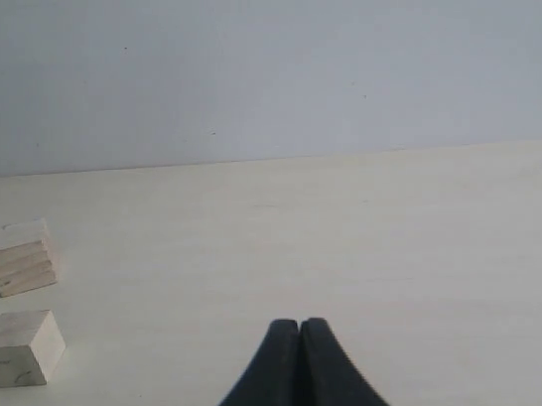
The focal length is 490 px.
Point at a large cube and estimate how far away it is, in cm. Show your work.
Position in the image: (22, 347)
Edges: (21, 313), (21, 385)
Size in pixels = 385 − 313 = 72 px
Actual size ≈ 5.3 cm
Distance = focal length × actual size ÷ size in pixels = 490 × 5.3 ÷ 72 = 36.1 cm
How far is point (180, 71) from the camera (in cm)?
63.8
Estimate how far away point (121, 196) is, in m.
0.64
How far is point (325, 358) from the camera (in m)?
0.10
